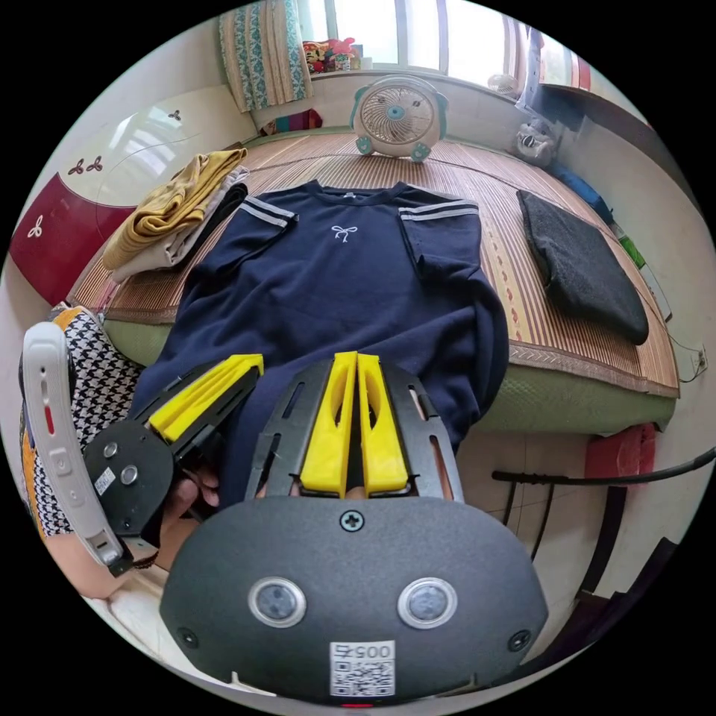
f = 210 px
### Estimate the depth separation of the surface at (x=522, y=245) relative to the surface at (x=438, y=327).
0.080 m.

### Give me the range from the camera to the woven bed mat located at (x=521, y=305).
0.254 m.

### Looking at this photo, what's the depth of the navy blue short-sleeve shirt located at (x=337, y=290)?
0.278 m.

